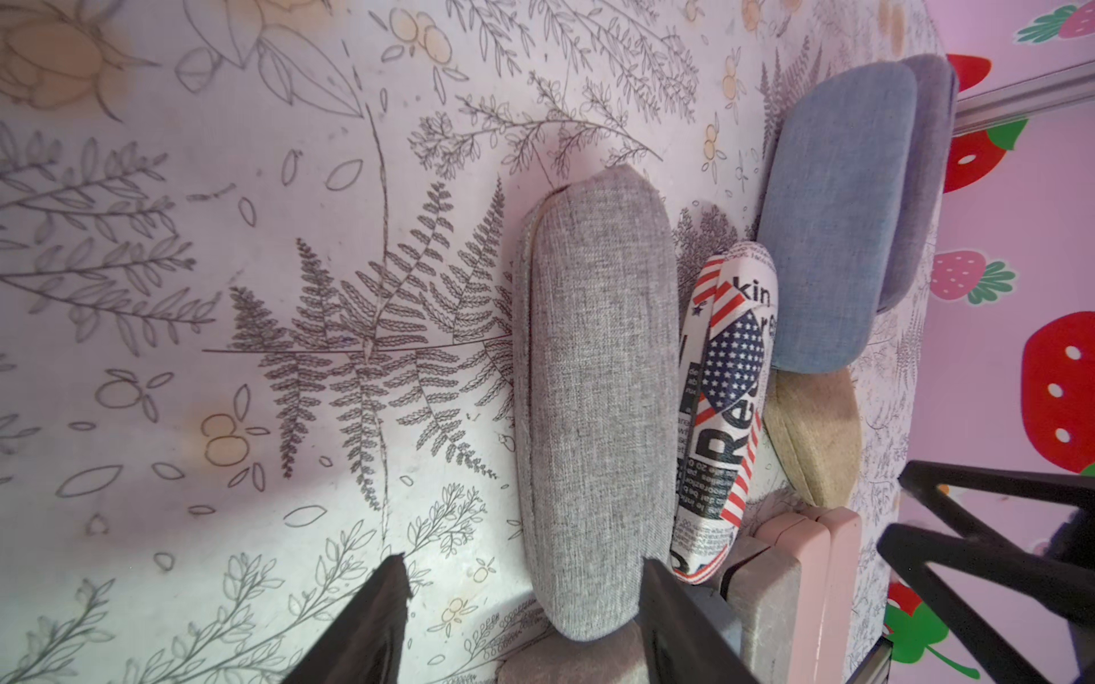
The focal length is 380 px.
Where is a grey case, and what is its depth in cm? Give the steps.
Location: (592, 402)
Endpoints: (595, 175), (595, 639)
Apparent span = 639 − 175 = 464 px
Actual span ≈ 15.8 cm
Depth = focal length × actual span ÷ apparent span = 380 × 15.8 ÷ 464 = 12.9 cm
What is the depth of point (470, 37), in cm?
12.6
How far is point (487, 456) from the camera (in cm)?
14.5
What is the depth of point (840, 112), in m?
0.203
